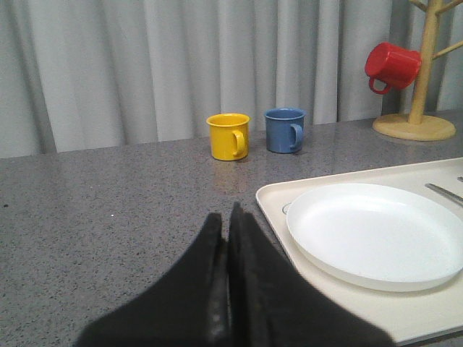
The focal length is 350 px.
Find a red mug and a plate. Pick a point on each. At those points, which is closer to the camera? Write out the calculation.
Red mug: pixel (391, 64), depth ≈ 65.9 cm
Plate: pixel (381, 238), depth ≈ 39.6 cm
Depths: 39.6 < 65.9
Closer to the camera: plate
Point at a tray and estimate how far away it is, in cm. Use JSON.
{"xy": [415, 316], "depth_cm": 29.6}
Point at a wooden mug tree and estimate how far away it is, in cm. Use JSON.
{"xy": [417, 126], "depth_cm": 72.4}
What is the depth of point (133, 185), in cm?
55.7
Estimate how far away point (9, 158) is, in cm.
69.7
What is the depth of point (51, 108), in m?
0.682
